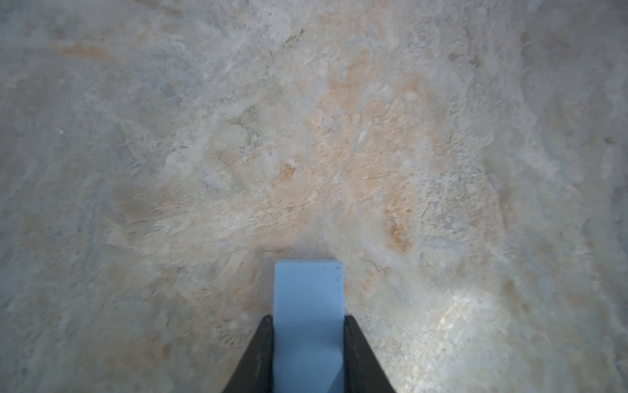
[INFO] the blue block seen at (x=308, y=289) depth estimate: 91 millimetres
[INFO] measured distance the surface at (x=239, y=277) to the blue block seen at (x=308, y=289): 34 millimetres
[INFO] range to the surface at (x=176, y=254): 103 millimetres
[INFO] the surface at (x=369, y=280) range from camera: 105 millimetres
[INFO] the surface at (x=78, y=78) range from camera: 111 millimetres
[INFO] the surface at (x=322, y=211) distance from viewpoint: 108 millimetres
